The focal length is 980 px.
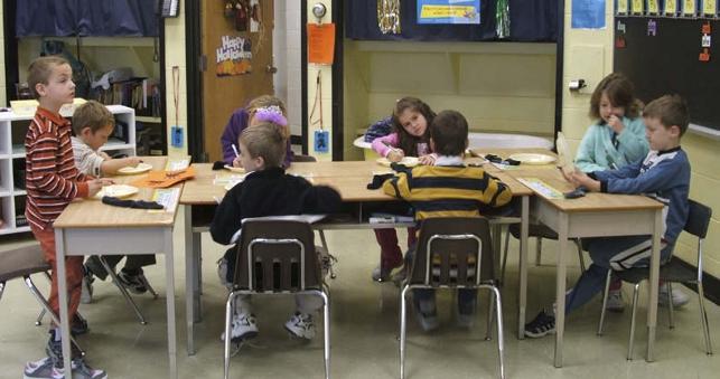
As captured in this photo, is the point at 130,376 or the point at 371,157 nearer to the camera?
the point at 130,376

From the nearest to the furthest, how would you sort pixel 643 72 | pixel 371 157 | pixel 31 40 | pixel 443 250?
pixel 443 250
pixel 643 72
pixel 371 157
pixel 31 40

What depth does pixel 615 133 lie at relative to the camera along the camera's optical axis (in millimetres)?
4594

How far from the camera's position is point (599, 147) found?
4621 millimetres

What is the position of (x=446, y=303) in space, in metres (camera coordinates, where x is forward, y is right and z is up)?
(4.79, 0.42, -0.56)

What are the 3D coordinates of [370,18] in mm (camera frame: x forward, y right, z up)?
(6730, 69, 1177)

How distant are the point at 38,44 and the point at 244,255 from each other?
196 inches

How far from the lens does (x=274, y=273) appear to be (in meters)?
3.76

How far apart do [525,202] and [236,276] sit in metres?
1.26

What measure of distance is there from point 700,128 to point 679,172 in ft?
2.80

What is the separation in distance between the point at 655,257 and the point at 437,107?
3635 mm

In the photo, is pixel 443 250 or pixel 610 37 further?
pixel 610 37

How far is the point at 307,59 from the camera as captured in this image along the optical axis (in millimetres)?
6809

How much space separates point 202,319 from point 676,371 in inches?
83.6

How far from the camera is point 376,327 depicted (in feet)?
14.8

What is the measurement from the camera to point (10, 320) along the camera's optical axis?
15.1ft

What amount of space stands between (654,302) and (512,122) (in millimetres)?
3364

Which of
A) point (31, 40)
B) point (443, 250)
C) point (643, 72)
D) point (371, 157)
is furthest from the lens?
point (31, 40)

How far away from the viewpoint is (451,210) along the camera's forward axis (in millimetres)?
3973

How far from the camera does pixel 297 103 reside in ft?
30.8

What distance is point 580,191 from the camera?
402 centimetres

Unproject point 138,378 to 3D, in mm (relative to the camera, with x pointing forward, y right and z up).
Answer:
(3918, -887, -757)
